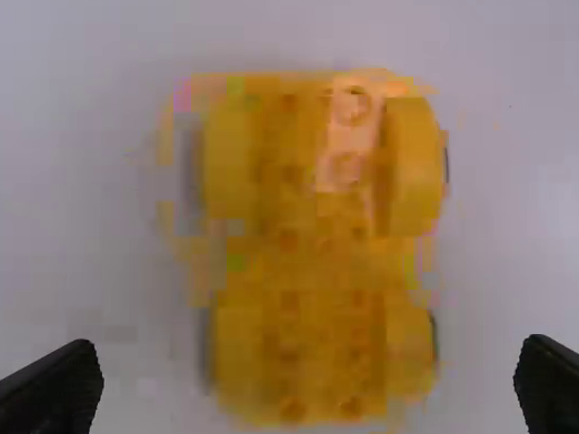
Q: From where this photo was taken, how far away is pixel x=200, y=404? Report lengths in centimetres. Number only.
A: 13.9
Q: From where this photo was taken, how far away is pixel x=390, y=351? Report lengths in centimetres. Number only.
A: 10.7
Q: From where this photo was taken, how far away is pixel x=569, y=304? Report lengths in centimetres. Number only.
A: 13.9
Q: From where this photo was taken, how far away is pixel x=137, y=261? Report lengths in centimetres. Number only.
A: 12.8
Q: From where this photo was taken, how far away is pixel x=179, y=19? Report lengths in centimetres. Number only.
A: 11.3
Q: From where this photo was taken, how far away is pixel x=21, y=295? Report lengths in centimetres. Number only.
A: 12.8
